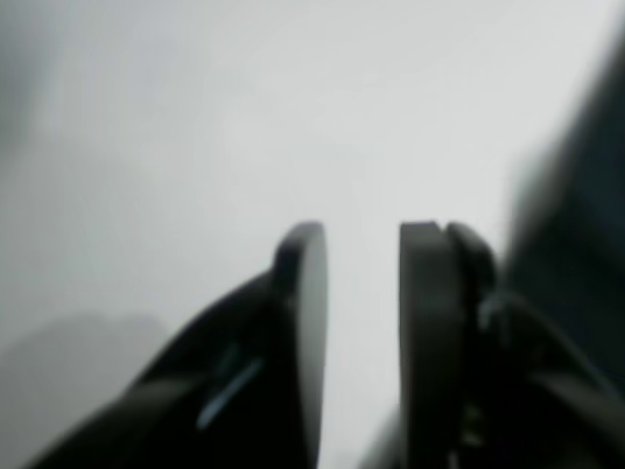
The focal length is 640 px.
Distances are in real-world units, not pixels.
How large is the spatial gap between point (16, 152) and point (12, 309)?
56 millimetres

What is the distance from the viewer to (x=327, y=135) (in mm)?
247

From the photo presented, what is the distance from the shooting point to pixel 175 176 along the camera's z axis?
24.0 cm

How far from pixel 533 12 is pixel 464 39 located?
0.112 feet

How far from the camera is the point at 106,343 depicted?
8.90 inches

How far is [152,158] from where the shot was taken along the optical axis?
24.1 cm

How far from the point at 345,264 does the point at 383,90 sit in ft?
0.234

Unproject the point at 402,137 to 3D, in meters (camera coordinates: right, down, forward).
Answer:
(0.036, -0.038, 0.250)

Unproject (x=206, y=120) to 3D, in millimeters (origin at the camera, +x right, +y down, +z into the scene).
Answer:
(-38, -42, 245)

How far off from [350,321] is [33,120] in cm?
13.5

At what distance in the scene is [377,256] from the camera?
23.9 cm

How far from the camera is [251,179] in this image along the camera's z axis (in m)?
0.242

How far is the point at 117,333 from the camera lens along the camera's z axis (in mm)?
227

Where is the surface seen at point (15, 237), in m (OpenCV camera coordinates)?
(-0.102, 0.002, 0.232)

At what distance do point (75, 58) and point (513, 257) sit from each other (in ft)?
0.592

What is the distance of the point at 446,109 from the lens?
25.3 centimetres

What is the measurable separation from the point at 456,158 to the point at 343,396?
0.336ft

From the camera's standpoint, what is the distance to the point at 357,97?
0.825 ft
